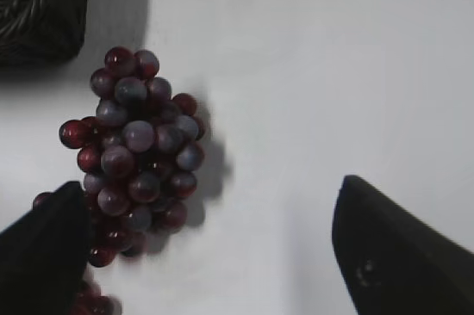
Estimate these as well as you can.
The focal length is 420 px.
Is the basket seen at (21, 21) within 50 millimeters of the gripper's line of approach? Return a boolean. false
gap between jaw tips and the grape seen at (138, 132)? 130 millimeters
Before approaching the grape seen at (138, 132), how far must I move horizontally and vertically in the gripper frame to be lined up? 41 millimeters left, 30 millimeters down
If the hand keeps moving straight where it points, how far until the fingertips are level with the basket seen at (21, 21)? 164 millimeters
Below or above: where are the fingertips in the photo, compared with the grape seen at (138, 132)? below
